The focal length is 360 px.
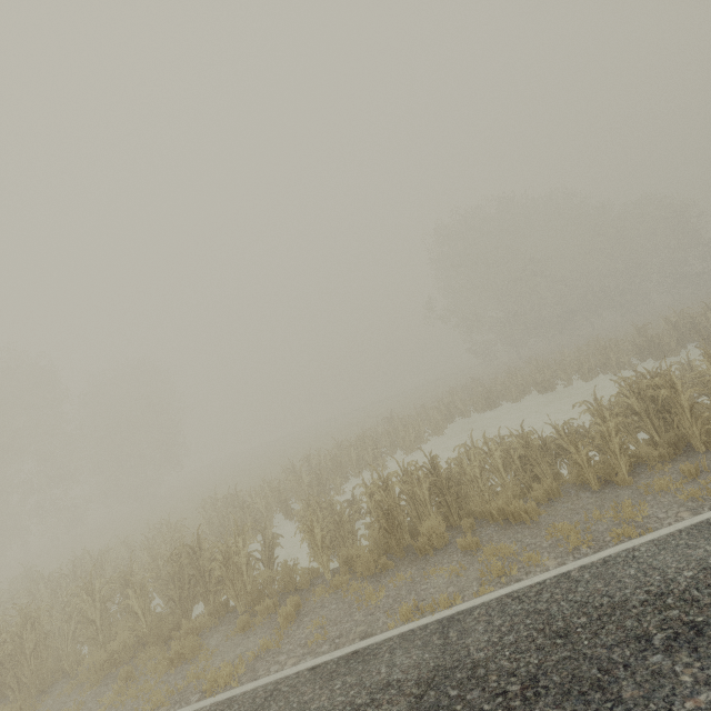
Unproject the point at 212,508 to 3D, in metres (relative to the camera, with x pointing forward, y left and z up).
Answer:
(16.00, 6.43, -6.88)

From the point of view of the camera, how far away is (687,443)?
326 inches

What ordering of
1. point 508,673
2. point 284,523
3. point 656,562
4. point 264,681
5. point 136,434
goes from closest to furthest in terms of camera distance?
point 508,673
point 656,562
point 264,681
point 284,523
point 136,434

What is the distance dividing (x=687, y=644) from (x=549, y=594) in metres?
1.63

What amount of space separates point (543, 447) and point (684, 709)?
7.51 meters

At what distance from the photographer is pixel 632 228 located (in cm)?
3475

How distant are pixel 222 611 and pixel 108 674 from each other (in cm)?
253

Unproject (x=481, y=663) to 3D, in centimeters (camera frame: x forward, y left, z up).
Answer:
(438, -155, -380)

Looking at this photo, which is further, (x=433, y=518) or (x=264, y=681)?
(x=433, y=518)

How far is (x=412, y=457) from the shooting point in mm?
19031

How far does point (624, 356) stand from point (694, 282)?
26.5m

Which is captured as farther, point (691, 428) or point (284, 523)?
point (284, 523)

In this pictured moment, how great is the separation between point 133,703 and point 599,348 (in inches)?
916

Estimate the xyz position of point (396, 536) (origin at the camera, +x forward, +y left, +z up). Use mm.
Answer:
(8094, -923, -4110)

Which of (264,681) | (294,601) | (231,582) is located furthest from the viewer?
(231,582)

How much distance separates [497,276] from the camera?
113 feet

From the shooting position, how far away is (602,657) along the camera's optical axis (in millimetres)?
3881

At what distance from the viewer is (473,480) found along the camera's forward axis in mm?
9289

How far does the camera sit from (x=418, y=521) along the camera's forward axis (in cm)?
877

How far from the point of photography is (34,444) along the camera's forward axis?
29375mm

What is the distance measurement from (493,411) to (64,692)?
67.3 feet
